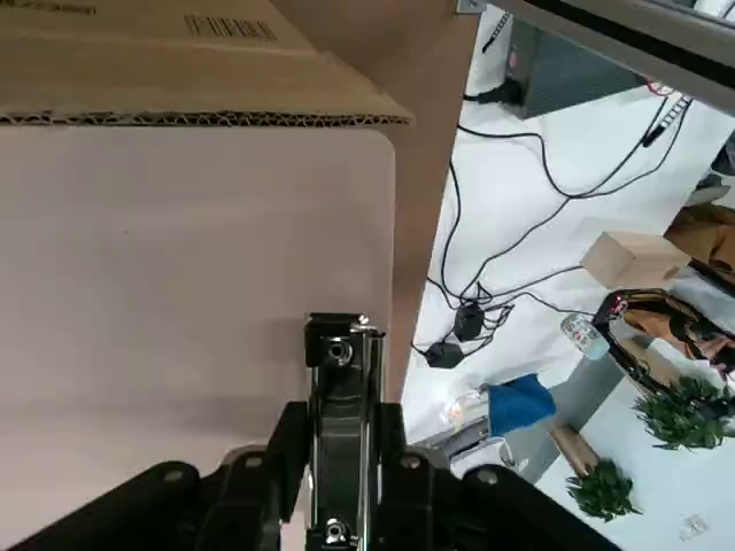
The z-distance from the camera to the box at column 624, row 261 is 94.7 cm.
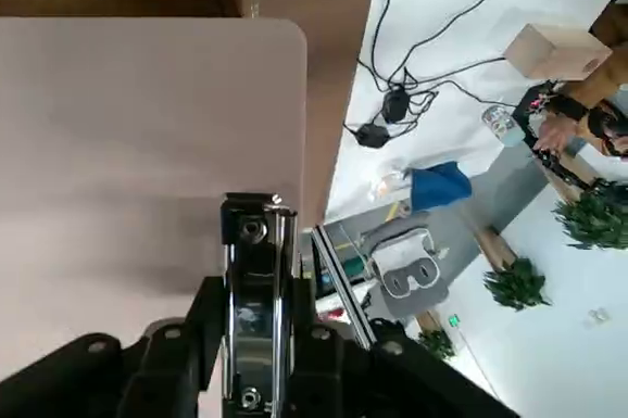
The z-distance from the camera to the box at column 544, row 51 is 96.8 cm.
